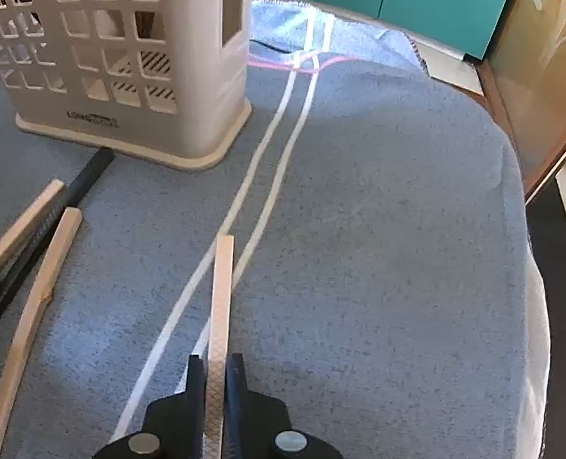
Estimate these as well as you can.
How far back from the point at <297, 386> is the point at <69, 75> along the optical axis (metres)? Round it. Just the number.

0.02

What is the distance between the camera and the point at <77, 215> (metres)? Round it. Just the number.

0.16

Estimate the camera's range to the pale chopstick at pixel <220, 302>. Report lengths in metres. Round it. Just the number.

0.14

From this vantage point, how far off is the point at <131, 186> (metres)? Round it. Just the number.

0.17

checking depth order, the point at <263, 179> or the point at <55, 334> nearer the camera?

point at <55, 334>

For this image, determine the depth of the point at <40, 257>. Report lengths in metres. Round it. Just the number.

0.15

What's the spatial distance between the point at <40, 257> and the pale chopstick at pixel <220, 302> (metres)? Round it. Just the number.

0.08

